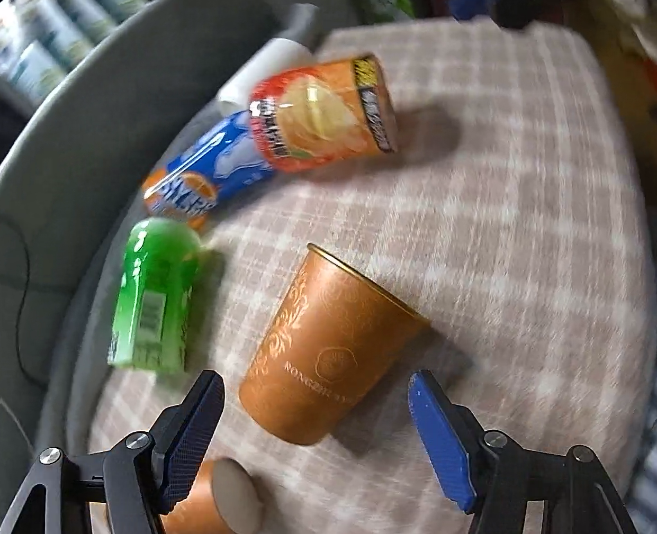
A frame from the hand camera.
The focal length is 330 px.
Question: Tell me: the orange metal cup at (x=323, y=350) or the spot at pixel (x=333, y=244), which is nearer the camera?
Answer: It looks like the orange metal cup at (x=323, y=350) is nearer.

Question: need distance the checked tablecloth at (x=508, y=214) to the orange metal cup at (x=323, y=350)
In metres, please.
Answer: Estimated: 0.160 metres.

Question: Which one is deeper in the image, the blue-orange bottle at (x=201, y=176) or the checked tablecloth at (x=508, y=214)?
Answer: The farther one is the blue-orange bottle.

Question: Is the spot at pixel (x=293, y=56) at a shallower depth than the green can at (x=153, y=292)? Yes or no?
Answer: no

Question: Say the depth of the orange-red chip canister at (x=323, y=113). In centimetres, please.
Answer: I'd estimate 24.7 centimetres.

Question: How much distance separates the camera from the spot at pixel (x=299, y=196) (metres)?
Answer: Looks like 0.290 metres.

